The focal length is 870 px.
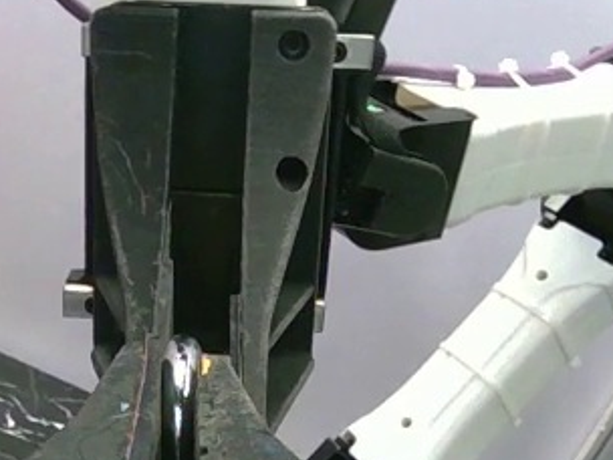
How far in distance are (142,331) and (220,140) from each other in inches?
2.47

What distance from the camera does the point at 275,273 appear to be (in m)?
0.21

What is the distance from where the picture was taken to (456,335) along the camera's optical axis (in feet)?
1.81

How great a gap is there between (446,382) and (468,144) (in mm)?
195

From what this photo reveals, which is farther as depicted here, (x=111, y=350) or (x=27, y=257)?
(x=27, y=257)

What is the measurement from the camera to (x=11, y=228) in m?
0.78

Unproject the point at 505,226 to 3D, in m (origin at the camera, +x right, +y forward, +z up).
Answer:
(0.173, 0.803, 0.002)

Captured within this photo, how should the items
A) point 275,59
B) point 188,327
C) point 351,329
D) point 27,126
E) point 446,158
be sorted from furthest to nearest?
point 351,329
point 27,126
point 446,158
point 188,327
point 275,59

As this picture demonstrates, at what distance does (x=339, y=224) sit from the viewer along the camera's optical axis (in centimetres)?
34.9

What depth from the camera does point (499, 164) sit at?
41.4cm

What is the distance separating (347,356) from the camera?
0.82 metres

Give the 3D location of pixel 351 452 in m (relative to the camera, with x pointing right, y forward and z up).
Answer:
(0.026, 0.531, -0.135)

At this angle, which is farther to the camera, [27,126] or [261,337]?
[27,126]

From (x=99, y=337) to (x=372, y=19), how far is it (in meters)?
0.17

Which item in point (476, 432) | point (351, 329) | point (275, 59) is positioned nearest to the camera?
point (275, 59)

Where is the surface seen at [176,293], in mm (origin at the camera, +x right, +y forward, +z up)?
(-37, 245, -18)

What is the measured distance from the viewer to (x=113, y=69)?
0.22 metres

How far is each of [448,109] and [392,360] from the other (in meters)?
0.47

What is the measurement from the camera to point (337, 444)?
1.764 ft

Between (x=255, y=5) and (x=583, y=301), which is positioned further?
(x=583, y=301)

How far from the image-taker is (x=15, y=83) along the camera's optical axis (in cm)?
75.6

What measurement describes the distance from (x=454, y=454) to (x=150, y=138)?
1.200ft

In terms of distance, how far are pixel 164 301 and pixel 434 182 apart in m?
0.18
